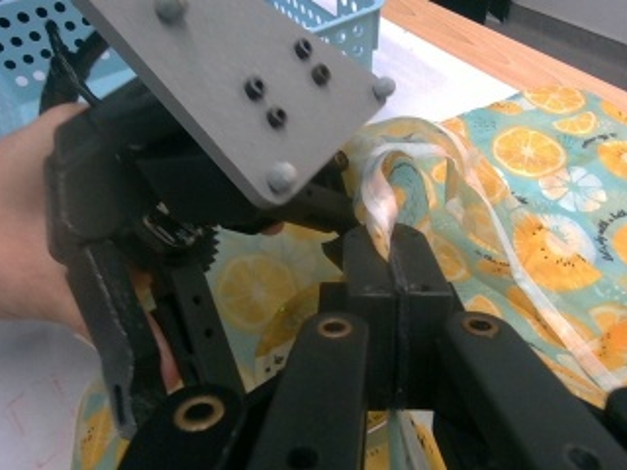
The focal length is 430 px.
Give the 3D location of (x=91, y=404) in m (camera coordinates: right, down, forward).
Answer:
(-0.108, 0.083, 0.214)

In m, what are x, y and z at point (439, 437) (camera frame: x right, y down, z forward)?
(0.023, 0.037, 0.076)

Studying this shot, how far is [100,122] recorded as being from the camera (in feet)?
0.391

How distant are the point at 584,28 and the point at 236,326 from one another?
5.923 ft

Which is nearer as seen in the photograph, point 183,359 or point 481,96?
point 183,359

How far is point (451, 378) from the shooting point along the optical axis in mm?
72

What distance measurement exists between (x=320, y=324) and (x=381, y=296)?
14 mm

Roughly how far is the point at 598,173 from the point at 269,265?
0.235 metres

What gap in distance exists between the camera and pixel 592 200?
0.271m

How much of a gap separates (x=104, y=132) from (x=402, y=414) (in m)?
0.104

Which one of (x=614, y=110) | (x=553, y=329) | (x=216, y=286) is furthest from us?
(x=614, y=110)

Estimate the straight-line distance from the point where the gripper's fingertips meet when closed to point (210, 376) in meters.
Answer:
0.066

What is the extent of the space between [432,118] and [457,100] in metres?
0.034

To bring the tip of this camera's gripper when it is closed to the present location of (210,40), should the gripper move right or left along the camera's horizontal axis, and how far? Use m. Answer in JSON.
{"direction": "left", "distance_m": 0.039}

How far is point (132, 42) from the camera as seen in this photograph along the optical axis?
87 mm

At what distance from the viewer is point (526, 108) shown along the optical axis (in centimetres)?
33.1

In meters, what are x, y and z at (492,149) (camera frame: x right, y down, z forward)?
(0.134, -0.063, 0.308)

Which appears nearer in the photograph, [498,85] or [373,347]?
[373,347]

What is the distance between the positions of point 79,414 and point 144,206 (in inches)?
5.87

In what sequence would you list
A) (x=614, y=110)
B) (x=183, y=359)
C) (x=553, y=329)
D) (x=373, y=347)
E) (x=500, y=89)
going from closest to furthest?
(x=373, y=347)
(x=183, y=359)
(x=553, y=329)
(x=614, y=110)
(x=500, y=89)

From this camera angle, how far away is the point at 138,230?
0.131m

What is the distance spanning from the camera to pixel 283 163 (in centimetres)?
10.2

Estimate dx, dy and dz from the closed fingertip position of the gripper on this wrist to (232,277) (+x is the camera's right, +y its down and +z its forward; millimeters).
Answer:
(-63, 18, 138)

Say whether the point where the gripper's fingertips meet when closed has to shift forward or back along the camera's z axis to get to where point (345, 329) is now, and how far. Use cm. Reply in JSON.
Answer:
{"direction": "back", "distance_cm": 4.0}

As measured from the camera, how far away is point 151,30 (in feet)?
0.295

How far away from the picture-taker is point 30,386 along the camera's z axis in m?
0.241

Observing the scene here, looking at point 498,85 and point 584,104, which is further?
point 498,85
